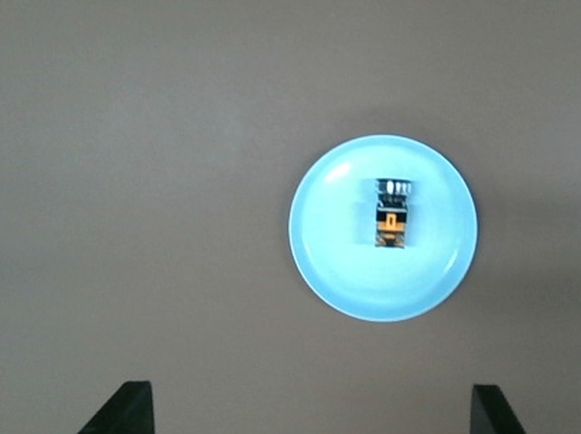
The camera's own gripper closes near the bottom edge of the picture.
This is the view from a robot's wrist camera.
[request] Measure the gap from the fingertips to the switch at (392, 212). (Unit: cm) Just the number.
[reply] 36
